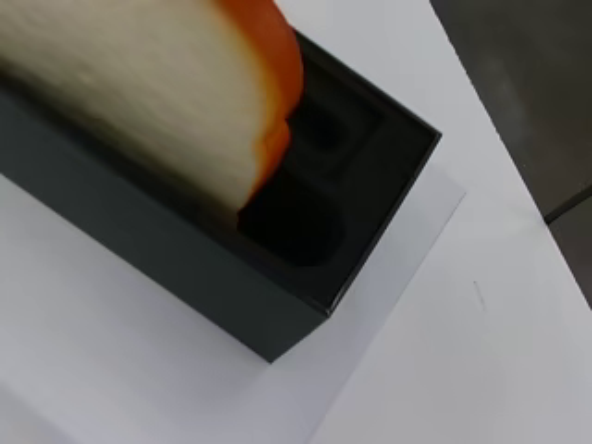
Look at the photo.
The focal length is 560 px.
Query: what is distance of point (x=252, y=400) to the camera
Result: ~22.6 cm.
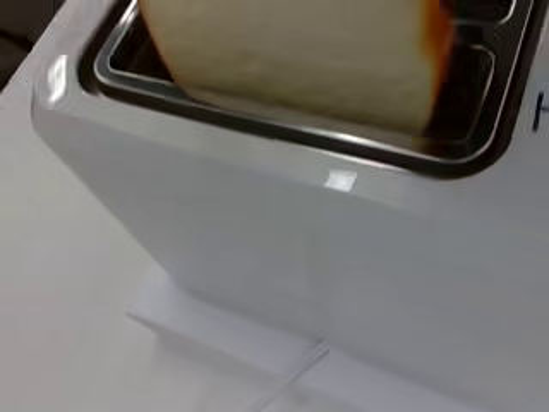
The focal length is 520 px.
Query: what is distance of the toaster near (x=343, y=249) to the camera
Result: ~19.3 cm.
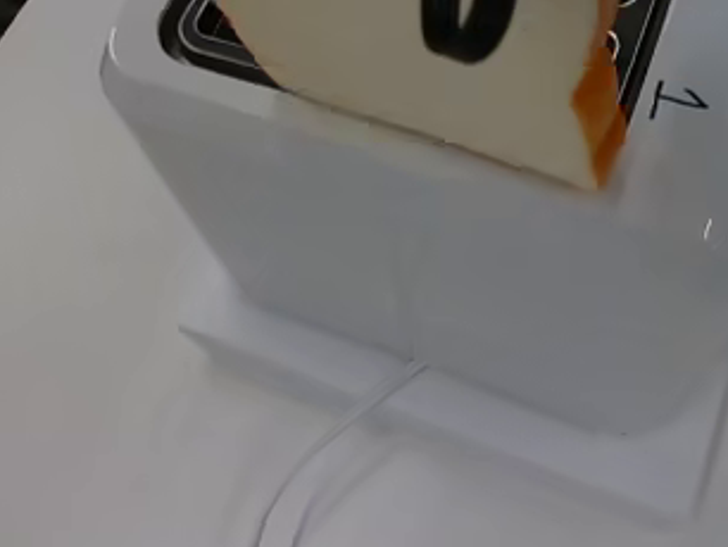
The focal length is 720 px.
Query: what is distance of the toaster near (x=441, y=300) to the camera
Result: ~29.6 cm.
